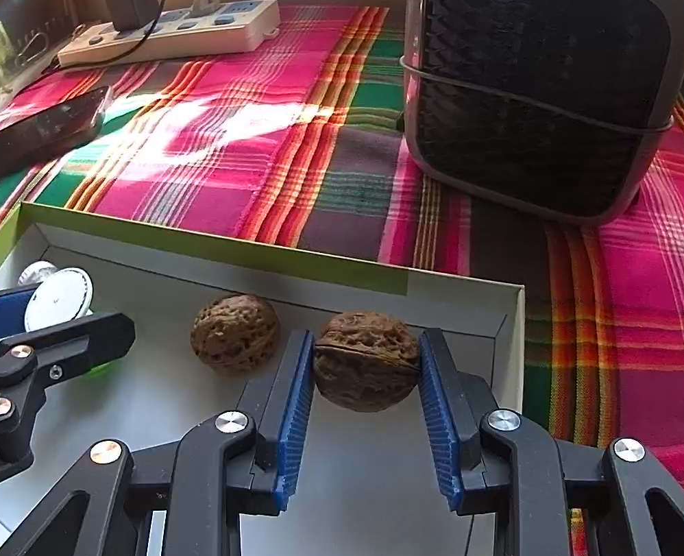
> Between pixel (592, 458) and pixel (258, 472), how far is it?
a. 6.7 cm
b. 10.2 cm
a.
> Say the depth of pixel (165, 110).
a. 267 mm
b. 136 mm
a.
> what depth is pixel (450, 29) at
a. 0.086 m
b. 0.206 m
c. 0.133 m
c.
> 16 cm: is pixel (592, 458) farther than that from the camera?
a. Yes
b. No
b.
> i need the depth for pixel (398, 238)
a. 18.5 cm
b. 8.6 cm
a.
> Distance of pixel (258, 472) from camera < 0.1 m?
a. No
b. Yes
b.
